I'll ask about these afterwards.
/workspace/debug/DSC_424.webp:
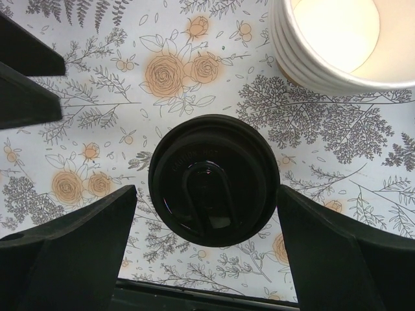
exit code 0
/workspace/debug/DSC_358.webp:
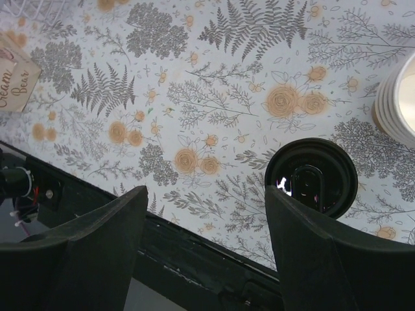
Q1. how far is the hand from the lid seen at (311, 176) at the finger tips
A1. around 141 millimetres

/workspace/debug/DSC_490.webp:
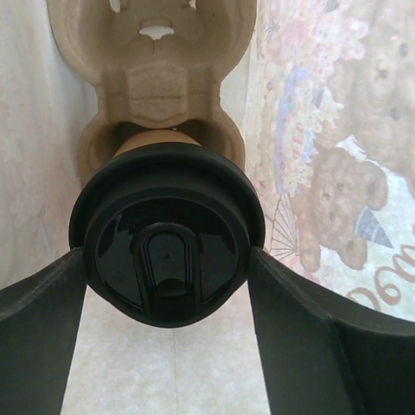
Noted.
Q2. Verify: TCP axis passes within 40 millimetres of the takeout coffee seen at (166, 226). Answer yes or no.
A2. yes

